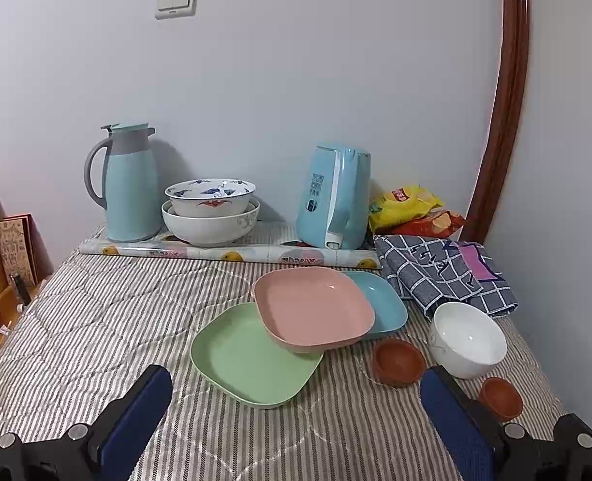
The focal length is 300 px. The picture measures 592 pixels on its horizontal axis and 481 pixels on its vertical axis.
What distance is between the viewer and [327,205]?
54.8 cm

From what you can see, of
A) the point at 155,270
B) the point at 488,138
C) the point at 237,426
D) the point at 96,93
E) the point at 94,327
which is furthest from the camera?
the point at 488,138

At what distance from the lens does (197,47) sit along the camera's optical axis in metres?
0.52

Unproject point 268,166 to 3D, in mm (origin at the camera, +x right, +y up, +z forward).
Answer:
(-61, 169, 661)

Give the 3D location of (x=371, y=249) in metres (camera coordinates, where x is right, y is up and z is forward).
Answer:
(0.159, -0.016, 0.615)

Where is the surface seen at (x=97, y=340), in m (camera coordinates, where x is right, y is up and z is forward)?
(-0.276, -0.128, 0.328)

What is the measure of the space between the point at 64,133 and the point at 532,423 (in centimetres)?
109.9

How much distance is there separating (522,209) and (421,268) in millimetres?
379

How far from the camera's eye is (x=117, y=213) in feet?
1.71

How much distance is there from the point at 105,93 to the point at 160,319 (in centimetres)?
54.7

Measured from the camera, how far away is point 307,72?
0.57m

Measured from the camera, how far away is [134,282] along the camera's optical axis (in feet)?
1.47

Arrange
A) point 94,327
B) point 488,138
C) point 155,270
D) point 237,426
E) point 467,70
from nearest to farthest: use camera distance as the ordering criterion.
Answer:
point 237,426, point 94,327, point 155,270, point 467,70, point 488,138

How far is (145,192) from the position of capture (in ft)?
1.76

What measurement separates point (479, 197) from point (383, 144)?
31.7 centimetres

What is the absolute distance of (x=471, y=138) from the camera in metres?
0.66

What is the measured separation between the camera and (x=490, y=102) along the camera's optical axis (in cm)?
60.6

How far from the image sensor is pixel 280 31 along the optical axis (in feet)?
1.72

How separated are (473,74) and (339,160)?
483 millimetres

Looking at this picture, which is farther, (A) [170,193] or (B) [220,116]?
(B) [220,116]

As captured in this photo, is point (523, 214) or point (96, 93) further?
point (523, 214)

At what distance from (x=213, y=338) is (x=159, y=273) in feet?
0.64

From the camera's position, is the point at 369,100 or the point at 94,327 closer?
the point at 94,327
